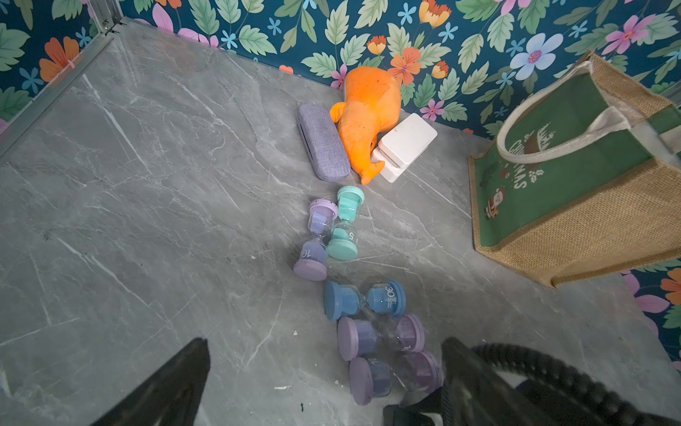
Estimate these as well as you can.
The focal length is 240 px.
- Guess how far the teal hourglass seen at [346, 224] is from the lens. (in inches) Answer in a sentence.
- Looking through the camera, the teal hourglass seen at [346, 224] is about 14.9 inches away.
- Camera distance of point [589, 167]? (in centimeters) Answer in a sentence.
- Looking through the camera, point [589, 167] is about 30.2 centimeters away.
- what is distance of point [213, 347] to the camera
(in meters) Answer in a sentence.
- From the viewpoint of this photo, point [213, 347] is 0.258 meters away.
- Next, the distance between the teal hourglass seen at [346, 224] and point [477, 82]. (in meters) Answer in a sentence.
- The direct distance between the teal hourglass seen at [346, 224] and point [477, 82] works out to 0.459 meters.
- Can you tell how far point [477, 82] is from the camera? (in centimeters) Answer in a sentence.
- Seen from the camera, point [477, 82] lies at a depth of 54.2 centimeters.
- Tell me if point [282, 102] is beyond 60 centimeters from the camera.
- no
